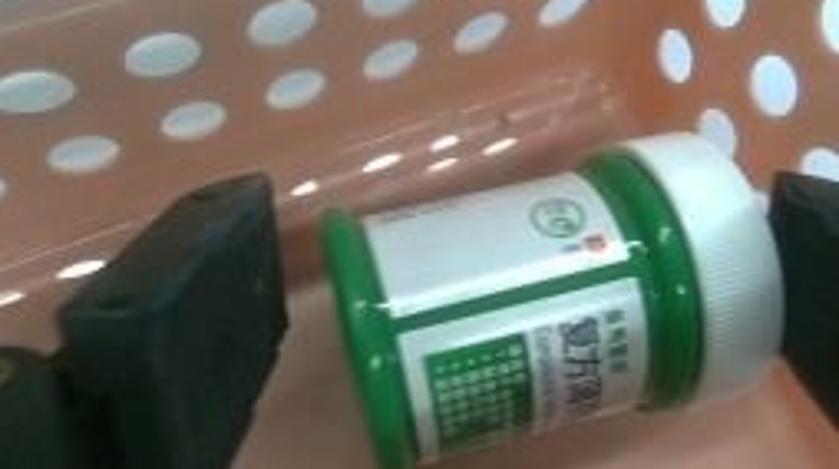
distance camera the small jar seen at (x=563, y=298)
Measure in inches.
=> 3 in
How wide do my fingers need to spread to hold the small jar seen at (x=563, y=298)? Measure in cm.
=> 3 cm
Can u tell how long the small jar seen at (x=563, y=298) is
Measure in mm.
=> 53 mm
